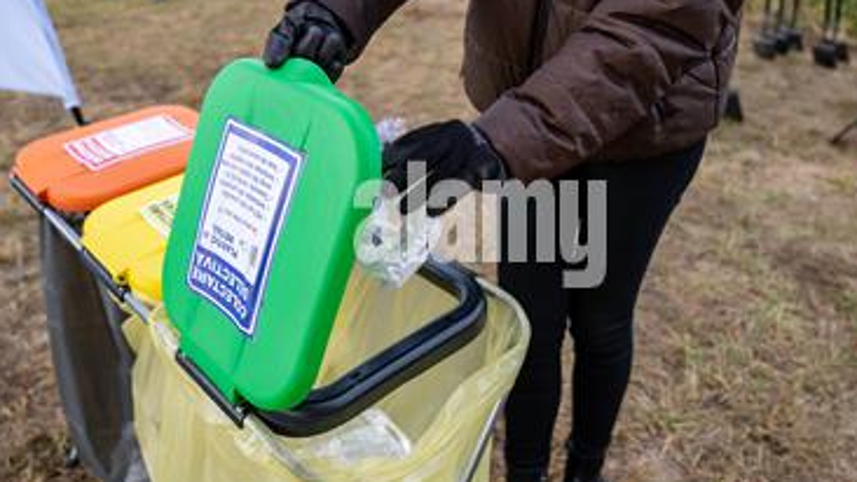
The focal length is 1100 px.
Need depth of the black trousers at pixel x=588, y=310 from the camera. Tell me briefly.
Around 5.4 feet.

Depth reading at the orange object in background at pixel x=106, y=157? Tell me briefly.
The depth is 5.2 feet.

